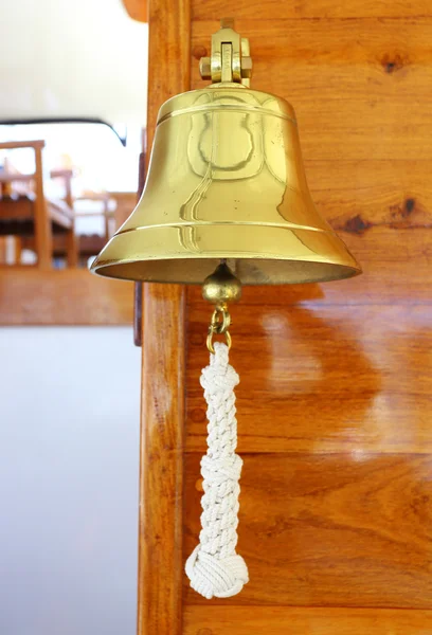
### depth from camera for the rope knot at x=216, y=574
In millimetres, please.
Maybe 710 millimeters.

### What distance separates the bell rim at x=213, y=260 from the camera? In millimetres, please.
Approximately 782 millimeters.

